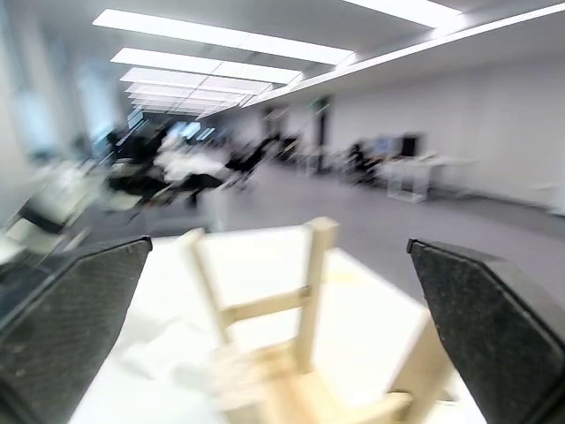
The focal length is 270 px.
Looking at the point at <60, 328> and the stool at <291, 354>, the camera sits closer to the point at <60, 328>.
Looking through the camera, the point at <478, 345> is about 7.2 cm away.
From the lens, the point at <320, 231> is about 28.7 cm away.
A string stretched from the point at <478, 345> to the stool at <291, 354> would measure 38.1 cm.
The real-world distance between the point at <88, 259> and the point at <456, 254> is approximately 10.5 cm.
The camera sees the point at <456, 254> at a depth of 7.8 cm.
